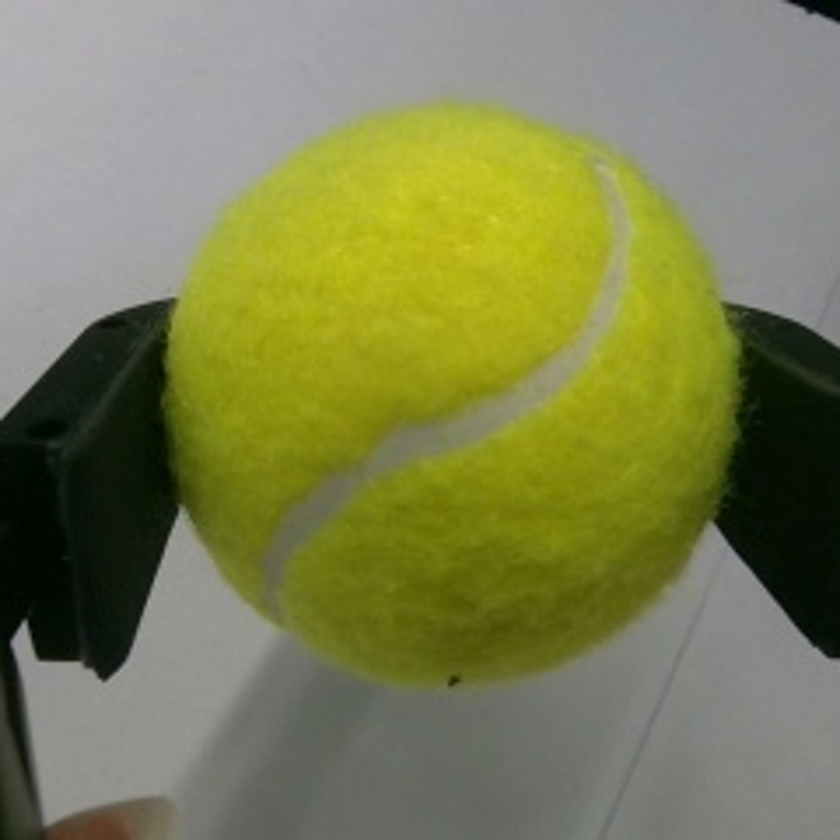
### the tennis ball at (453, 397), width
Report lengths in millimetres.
66

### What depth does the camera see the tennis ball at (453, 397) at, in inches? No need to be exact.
3

